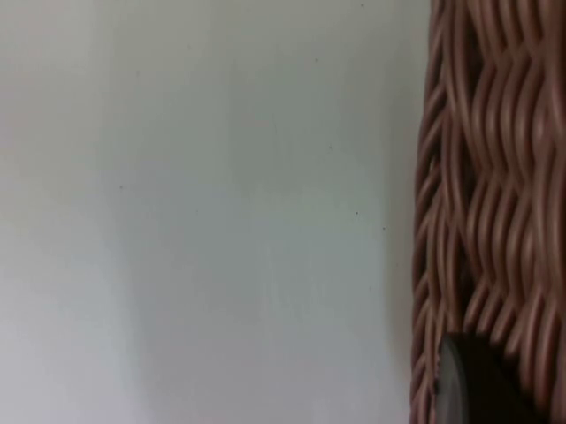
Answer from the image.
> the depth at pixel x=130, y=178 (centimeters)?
20.5 cm.
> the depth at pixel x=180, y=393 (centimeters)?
22.5 cm.
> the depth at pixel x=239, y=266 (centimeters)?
22.4 cm.
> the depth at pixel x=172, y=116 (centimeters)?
20.6 cm.
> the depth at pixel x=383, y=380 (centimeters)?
25.4 cm.
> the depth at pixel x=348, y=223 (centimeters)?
23.5 cm.
